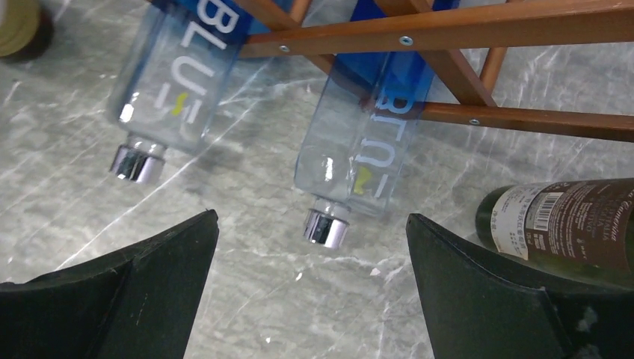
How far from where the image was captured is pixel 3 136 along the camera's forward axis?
0.317m

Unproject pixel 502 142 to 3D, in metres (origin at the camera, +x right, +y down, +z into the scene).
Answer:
(0.185, -0.037, 0.332)

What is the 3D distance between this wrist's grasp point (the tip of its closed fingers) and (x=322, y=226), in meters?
0.091

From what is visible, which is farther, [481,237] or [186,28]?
[481,237]

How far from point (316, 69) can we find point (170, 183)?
185 mm

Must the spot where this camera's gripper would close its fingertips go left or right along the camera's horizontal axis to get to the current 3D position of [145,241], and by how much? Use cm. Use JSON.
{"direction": "left", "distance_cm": 5.1}

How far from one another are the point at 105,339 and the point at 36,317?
21 mm

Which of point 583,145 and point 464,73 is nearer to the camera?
point 464,73

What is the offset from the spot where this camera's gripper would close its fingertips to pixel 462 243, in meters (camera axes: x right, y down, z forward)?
(0.050, 0.002, -0.047)

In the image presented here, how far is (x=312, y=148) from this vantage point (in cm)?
29.9

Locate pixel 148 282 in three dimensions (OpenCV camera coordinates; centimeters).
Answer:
(-4.9, 2.9, 9.1)

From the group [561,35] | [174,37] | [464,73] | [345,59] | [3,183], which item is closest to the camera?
[561,35]

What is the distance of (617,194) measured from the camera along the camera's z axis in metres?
0.182

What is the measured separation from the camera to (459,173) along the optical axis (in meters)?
0.329

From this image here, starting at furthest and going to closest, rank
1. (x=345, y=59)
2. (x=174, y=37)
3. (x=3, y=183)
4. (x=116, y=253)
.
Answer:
(x=3, y=183), (x=345, y=59), (x=174, y=37), (x=116, y=253)

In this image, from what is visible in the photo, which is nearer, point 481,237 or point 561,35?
point 561,35

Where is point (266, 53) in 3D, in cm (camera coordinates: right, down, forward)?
(-4.6, -10.1, 26.4)

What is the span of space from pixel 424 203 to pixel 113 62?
345mm

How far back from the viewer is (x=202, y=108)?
0.814ft

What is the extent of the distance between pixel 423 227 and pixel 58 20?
1.338 ft

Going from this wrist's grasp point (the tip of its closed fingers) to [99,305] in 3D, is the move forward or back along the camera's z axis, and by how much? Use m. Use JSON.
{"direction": "back", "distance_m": 0.078}

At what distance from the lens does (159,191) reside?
0.319m

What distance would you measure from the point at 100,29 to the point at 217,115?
15.0 cm

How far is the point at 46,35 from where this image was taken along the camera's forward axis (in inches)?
12.41

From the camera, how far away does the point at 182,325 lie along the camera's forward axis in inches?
4.44

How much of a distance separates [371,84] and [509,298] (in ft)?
0.800

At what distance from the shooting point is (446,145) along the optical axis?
330mm
